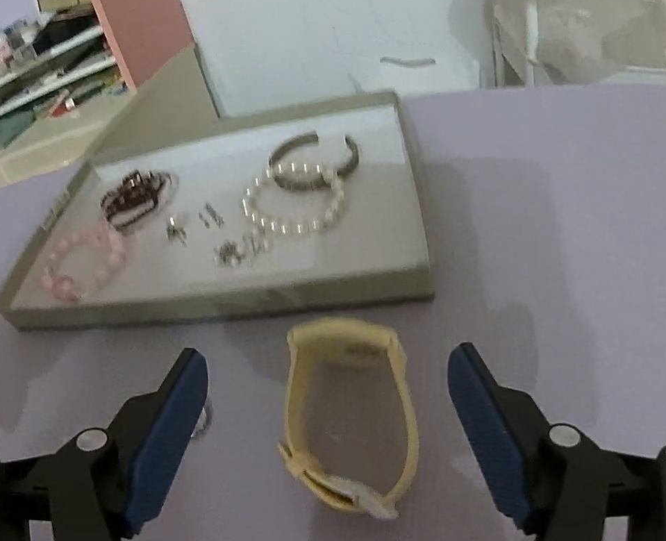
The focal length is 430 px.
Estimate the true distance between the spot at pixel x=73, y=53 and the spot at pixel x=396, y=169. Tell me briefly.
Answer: It's about 713 mm.
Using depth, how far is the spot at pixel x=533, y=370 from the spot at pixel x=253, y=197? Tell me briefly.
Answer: They're about 214 mm apart.
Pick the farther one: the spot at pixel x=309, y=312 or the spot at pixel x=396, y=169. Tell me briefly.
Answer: The farther one is the spot at pixel x=396, y=169.
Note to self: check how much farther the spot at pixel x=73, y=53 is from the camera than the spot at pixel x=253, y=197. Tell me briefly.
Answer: 325 mm behind.
